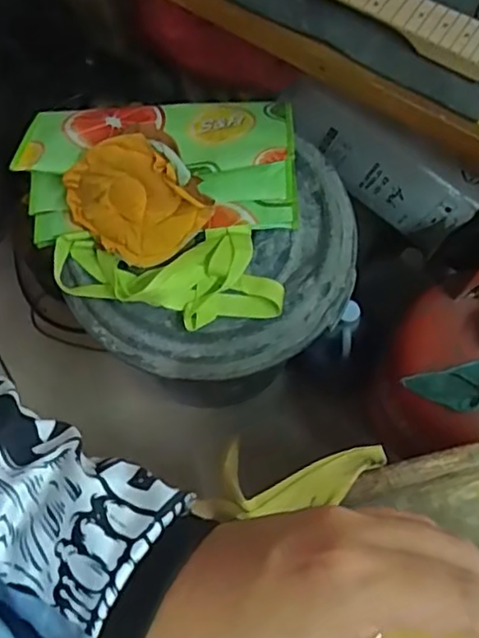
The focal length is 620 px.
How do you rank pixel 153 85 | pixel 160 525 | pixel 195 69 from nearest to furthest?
pixel 160 525 → pixel 195 69 → pixel 153 85

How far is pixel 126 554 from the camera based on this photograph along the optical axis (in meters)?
0.220

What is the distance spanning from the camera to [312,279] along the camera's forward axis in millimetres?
870

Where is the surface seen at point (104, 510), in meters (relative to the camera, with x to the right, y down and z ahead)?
(-0.051, 0.072, 0.234)

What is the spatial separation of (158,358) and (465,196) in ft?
1.849

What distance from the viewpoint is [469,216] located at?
40.17 inches

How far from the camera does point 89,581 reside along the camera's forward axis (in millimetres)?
217

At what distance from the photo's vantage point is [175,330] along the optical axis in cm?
83.6

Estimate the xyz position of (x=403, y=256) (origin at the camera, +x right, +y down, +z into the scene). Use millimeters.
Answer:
(290, -113, 1111)

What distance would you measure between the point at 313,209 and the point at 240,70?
0.283 metres

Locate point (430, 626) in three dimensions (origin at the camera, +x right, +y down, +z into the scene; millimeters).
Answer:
(59, 95, 200)

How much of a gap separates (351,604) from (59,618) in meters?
0.102

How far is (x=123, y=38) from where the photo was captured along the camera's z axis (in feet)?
3.515

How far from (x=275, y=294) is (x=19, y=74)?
724mm

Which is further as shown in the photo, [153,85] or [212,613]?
[153,85]

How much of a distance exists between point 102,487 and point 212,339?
60.0cm

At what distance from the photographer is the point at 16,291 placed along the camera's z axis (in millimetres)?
1411

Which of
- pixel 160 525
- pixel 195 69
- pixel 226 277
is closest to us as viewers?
pixel 160 525

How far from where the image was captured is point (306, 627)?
197 millimetres

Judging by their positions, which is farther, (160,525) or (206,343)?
(206,343)

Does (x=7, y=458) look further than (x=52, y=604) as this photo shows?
Yes

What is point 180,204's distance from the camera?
831 millimetres

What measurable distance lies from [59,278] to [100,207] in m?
0.117
